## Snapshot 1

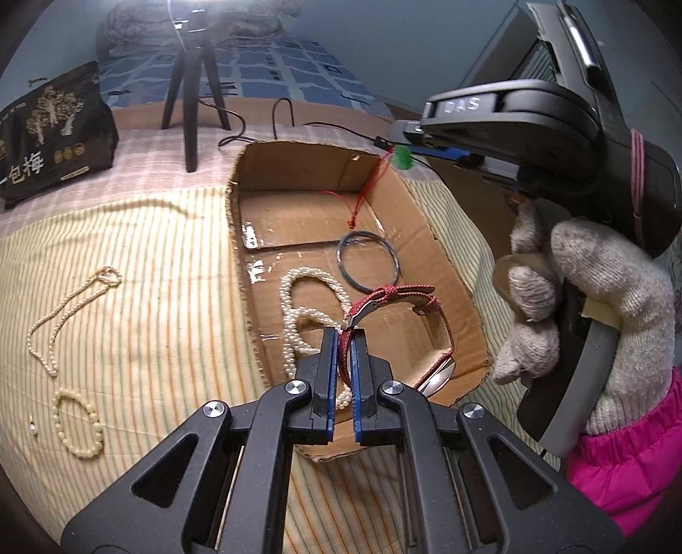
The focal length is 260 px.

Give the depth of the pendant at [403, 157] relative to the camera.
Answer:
~17.2 centimetres
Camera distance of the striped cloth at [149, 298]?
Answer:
~17.5 centimetres
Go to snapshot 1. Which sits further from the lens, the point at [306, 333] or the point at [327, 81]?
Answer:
the point at [327, 81]
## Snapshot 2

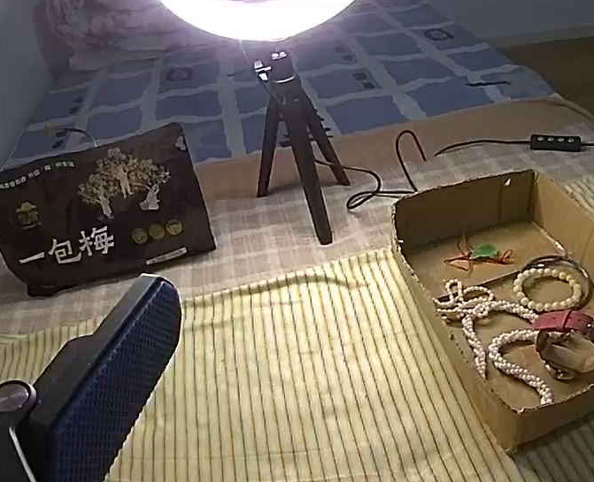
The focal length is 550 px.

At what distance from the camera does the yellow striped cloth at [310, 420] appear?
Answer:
~41.0 centimetres
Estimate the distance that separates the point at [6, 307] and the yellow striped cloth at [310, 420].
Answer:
~36.6 centimetres
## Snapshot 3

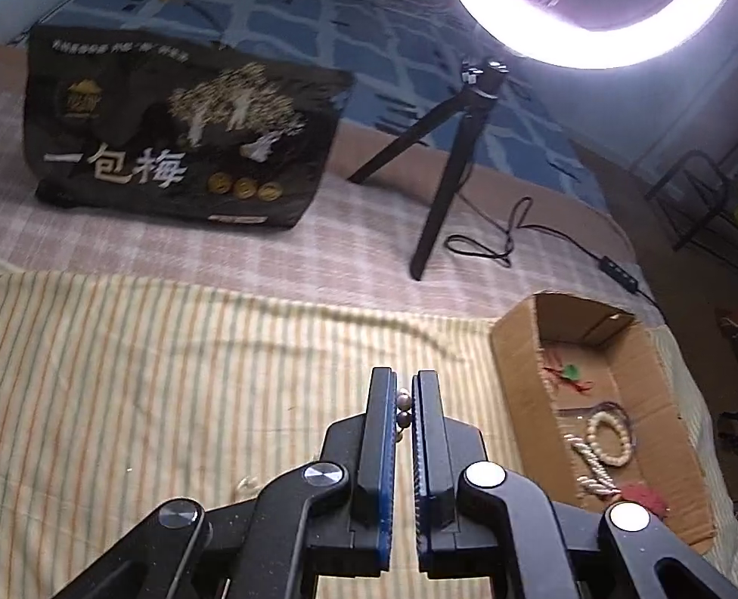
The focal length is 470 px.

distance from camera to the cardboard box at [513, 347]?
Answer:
~37.1 centimetres
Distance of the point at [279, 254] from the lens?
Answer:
~37.4 centimetres
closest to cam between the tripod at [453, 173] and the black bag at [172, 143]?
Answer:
the black bag
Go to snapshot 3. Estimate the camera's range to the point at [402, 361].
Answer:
~35.7 centimetres
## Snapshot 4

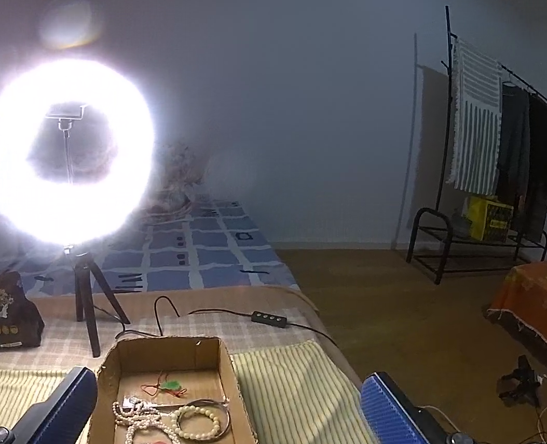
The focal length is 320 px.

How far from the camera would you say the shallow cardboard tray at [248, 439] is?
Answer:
~28.3 centimetres
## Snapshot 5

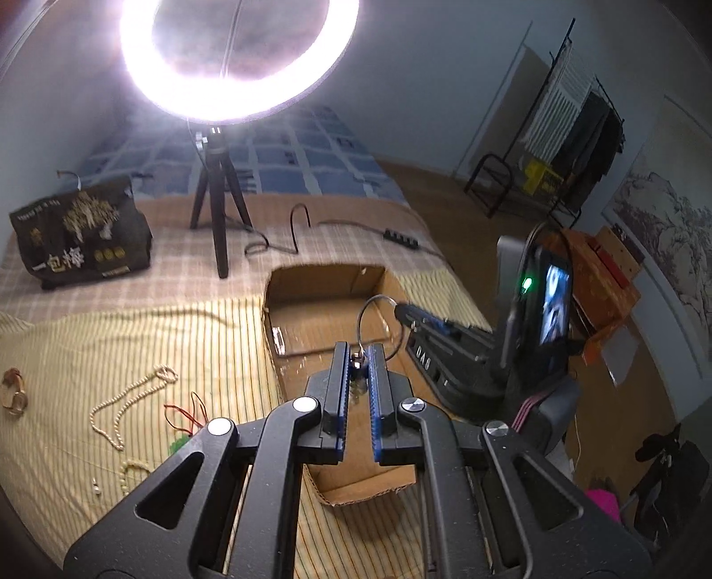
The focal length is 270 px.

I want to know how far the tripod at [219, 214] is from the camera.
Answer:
~32.5 centimetres
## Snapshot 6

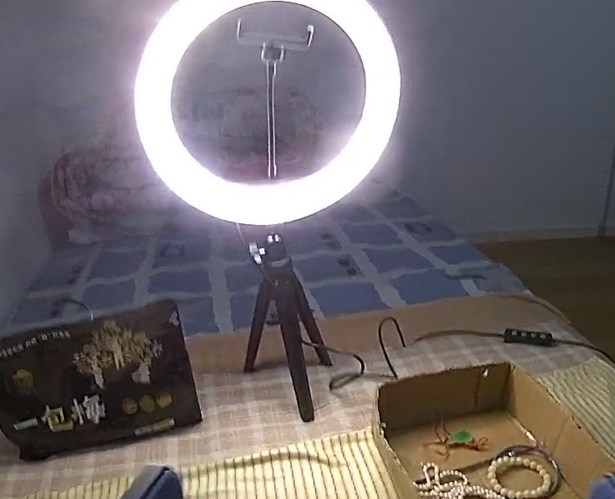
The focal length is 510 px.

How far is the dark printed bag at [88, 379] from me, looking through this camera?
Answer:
~49.0 centimetres
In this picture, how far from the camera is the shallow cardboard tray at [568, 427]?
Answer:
~41.0 centimetres
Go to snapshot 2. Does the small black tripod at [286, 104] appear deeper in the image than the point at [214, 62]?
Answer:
no
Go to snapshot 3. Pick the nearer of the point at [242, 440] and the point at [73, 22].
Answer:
the point at [242, 440]
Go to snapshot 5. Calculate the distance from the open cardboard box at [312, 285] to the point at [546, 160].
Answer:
~213.2 centimetres
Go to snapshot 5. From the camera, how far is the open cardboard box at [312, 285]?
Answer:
~35.3 centimetres
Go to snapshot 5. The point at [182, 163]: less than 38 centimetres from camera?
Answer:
no
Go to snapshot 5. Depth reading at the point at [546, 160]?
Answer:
~156.5 centimetres
